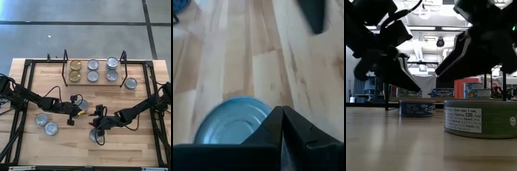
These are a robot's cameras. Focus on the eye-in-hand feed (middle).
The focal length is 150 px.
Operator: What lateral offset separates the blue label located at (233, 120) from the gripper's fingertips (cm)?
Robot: Just about 4.2 cm to the left.
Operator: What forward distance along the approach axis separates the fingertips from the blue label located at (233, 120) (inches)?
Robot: 0.8 in forward.
